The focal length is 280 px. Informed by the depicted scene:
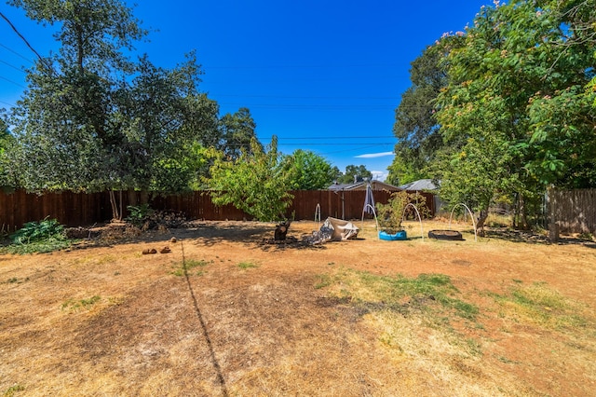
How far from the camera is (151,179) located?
392 inches

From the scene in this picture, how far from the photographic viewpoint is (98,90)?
8.89 m

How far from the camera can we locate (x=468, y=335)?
9.34ft

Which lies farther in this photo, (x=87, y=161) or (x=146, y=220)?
(x=146, y=220)

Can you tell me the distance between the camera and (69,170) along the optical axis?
855 centimetres

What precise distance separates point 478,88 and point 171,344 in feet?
32.0

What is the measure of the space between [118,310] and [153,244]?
500cm

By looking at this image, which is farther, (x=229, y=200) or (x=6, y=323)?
(x=229, y=200)

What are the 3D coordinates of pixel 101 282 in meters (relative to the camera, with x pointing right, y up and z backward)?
(-3.24, -1.39, -4.65)

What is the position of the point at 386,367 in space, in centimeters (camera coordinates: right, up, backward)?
(72, -139, -232)

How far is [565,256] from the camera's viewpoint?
646cm

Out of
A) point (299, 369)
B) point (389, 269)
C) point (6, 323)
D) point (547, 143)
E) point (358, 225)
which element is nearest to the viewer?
point (299, 369)

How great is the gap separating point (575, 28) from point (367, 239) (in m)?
6.56

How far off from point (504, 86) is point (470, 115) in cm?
111

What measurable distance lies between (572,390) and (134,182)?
10578 millimetres

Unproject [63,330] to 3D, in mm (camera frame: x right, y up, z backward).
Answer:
(-2507, -1410, -3025)

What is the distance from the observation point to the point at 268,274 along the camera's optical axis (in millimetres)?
5086

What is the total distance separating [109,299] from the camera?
390 centimetres

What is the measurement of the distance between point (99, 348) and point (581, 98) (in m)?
9.19

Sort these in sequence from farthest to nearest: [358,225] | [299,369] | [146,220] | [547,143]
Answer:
1. [358,225]
2. [146,220]
3. [547,143]
4. [299,369]

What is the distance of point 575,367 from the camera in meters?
2.31

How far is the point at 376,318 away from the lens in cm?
325
